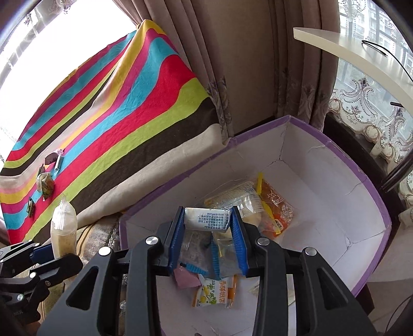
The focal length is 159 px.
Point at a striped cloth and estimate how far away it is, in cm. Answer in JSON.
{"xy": [129, 103], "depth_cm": 29.0}
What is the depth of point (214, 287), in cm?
18.7
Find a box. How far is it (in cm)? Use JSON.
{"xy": [323, 207], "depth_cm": 23.2}
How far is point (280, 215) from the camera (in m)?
0.206
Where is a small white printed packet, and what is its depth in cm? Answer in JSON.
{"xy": [207, 218], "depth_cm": 11.1}
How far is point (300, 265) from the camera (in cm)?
6.3
